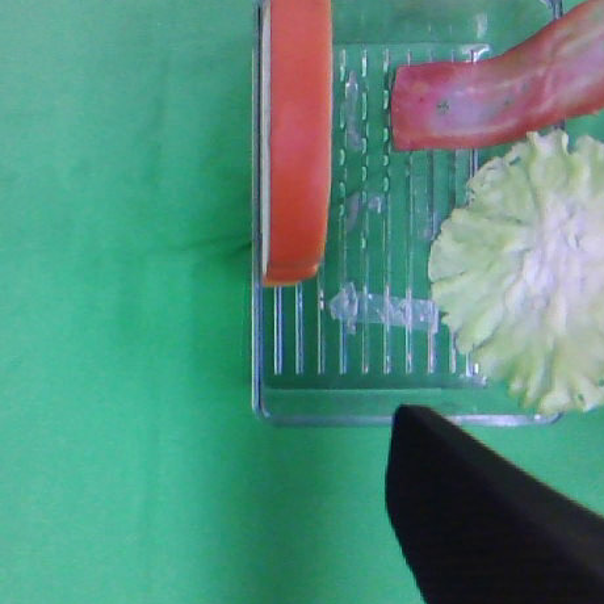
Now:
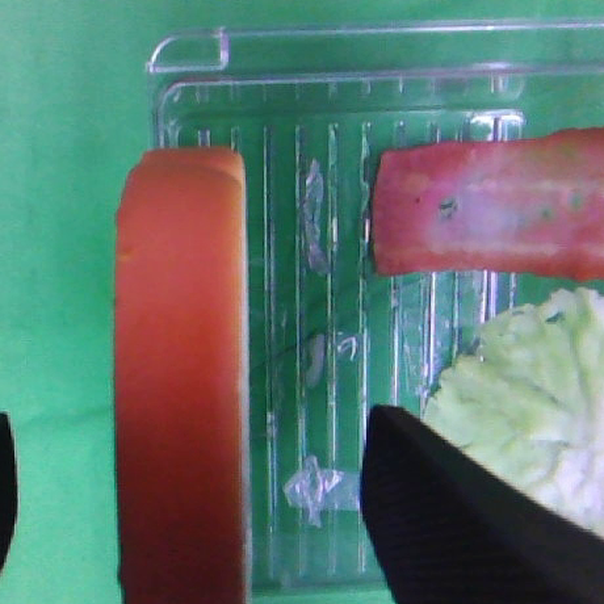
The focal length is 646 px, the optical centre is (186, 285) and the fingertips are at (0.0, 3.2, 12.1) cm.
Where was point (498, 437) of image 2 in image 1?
[483, 262]
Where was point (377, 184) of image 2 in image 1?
[394, 88]
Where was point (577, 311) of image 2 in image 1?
[527, 150]
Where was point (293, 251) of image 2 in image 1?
[337, 135]
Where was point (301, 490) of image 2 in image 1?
[342, 306]
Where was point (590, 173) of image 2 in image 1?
[531, 65]
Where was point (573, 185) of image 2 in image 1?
[522, 77]
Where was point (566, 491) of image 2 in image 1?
[530, 281]
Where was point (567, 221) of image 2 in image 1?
[520, 101]
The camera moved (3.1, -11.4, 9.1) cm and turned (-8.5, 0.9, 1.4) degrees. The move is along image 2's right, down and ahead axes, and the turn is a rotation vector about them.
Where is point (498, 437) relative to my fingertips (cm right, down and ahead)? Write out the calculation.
Match in image 1: (483, 262)
Lens distortion: small
Without the rotation = (483, 262) rotated by (8.5, -0.9, -1.4) degrees = (474, 158)
Disparity in y = 158 - 437 = -279 px
Pixels from centre = 158 - 285 = -127 px
Depth = (focal length * move down - pixels from centre * move ahead) / disparity = (646 * (-11.4) - (-127) * 9.1) / (-279) = (-7364.4 - (-1155.7)) / (-279) = -6208.7 / (-279) = 22.3 cm
Right of the camera = (x - centre x) * depth / focal length = (498 - 186) * 22.3 / 646 = 10.8 cm
Down from the camera = (y - centre y) * depth / focal length = (437 - 285) * 22.3 / 646 = 5.2 cm
Offset = (right, down, depth) - fingertips = (10.8, 5.2, 22.3) - (0.0, 3.2, 12.1) = (10.8, 2.0, 10.2) cm
Between the fingers? no
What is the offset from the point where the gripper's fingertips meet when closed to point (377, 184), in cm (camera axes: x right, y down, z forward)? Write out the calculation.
Match in image 1: (394, 88)
Lens distortion: small
Without the rotation = (394, 88) rotated by (8.5, -0.9, -1.4) degrees = (389, -27)
Disparity in y = -27 - 184 = -211 px
Pixels from centre = -27 - 285 = -312 px
Depth = (focal length * move down - pixels from centre * move ahead) / disparity = (646 * (-11.4) - (-312) * 9.1) / (-211) = (-7364.4 - (-2839.2)) / (-211) = -4525.2 / (-211) = 21.4 cm
Right of the camera = (x - centre x) * depth / focal length = (377 - 186) * 21.4 / 646 = 6.3 cm
Down from the camera = (y - centre y) * depth / focal length = (184 - 285) * 21.4 / 646 = -3.3 cm
Offset = (right, down, depth) - fingertips = (6.3, -3.3, 21.4) - (0.0, 3.2, 12.1) = (6.3, -6.5, 9.3) cm
Between the fingers? no
